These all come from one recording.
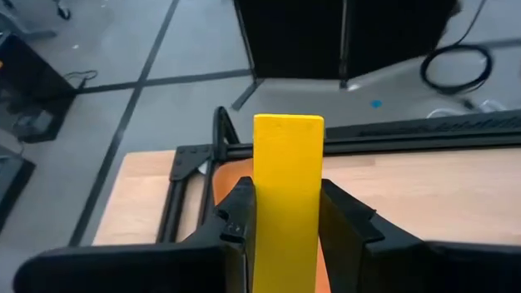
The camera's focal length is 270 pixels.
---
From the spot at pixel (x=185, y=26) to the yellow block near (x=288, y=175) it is 8 ft.
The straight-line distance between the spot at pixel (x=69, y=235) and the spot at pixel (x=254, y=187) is 6 ft.
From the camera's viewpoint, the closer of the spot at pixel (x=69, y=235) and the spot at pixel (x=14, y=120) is the spot at pixel (x=69, y=235).
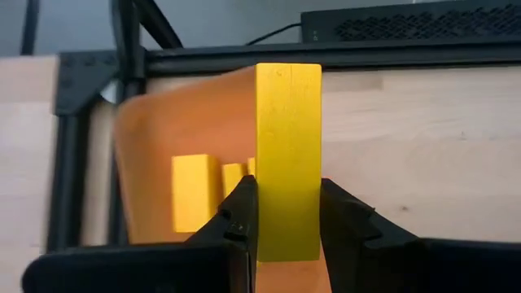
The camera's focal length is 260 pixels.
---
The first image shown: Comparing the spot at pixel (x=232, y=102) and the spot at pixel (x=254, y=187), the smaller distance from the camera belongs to the spot at pixel (x=254, y=187).
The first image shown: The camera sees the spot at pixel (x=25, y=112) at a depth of 6 ft.
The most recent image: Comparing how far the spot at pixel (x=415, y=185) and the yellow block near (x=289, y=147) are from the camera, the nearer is the yellow block near (x=289, y=147).
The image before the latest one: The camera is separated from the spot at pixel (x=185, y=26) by 8 ft.
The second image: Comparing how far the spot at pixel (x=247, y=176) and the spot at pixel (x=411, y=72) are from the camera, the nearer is the spot at pixel (x=247, y=176).
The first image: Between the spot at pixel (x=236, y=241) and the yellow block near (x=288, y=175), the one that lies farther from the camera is the yellow block near (x=288, y=175).
